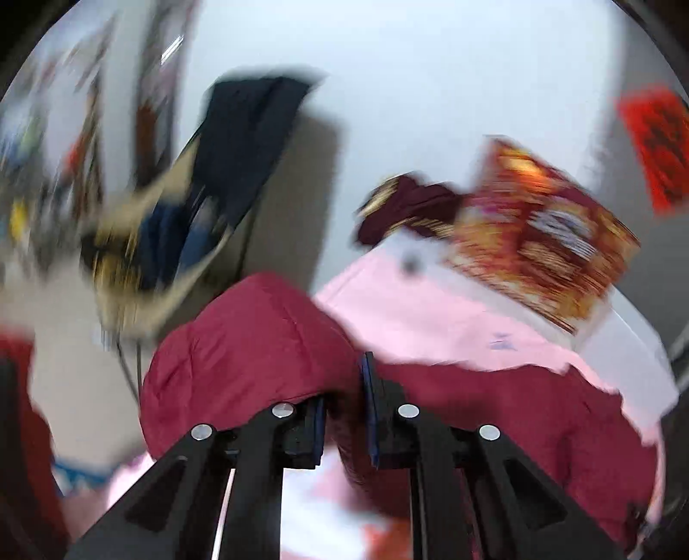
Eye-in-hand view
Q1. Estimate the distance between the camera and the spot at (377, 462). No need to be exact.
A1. Roughly 0.06 m

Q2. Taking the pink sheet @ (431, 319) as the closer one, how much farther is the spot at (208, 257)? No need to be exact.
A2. Roughly 0.20 m

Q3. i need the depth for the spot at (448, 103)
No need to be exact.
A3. Roughly 0.49 m

